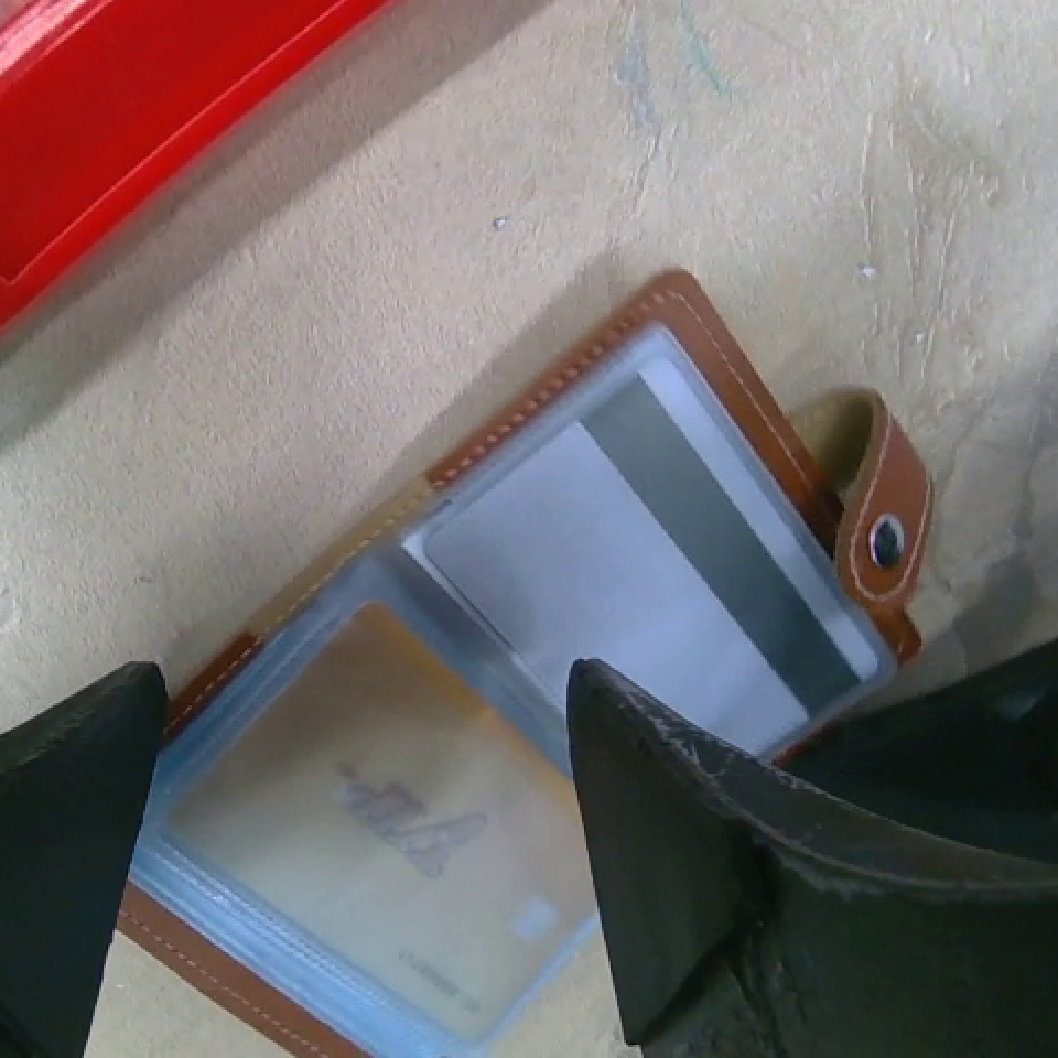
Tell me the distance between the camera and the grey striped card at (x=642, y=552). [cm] About 16.2 centimetres
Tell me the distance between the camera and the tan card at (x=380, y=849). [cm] About 16.6 centimetres
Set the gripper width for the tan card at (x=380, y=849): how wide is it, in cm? About 5.6 centimetres
